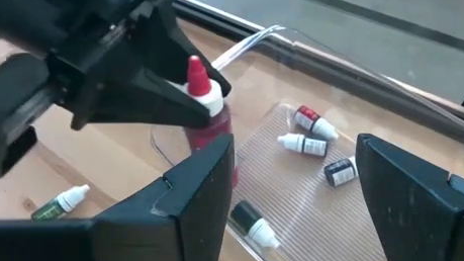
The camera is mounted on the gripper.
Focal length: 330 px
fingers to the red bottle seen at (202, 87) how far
122 mm.
